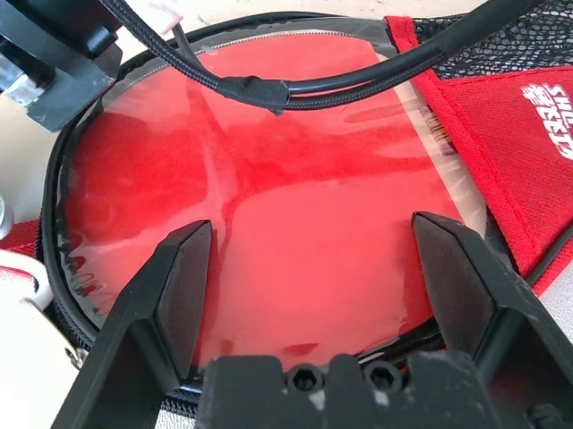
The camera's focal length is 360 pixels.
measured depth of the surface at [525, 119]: 14.9 cm.
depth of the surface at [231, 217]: 13.3 cm.
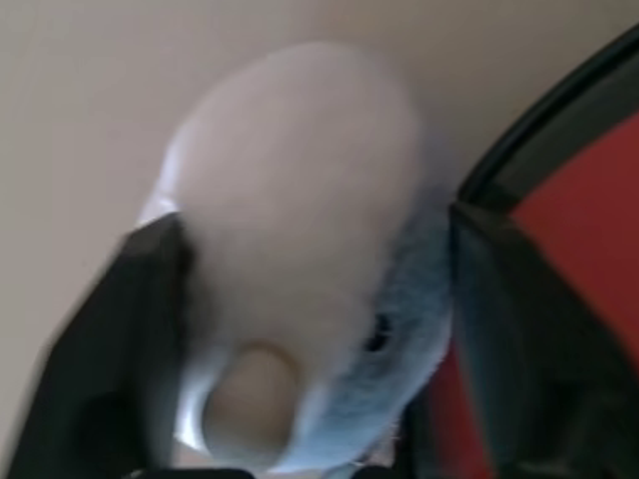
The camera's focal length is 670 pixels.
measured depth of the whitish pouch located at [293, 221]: 11.6 cm.
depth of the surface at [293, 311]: 11.8 cm.
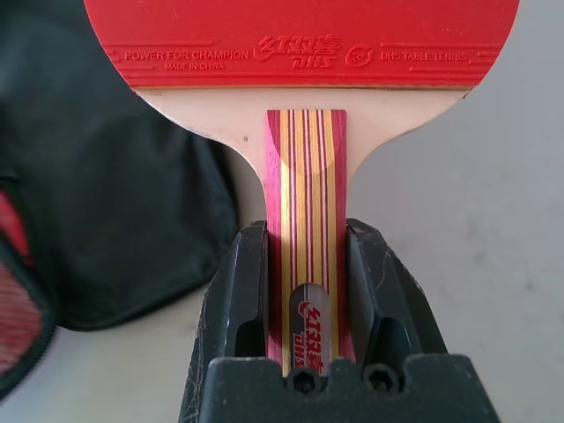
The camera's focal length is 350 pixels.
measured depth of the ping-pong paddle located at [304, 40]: 9.3 cm.
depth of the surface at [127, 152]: 20.5 cm.
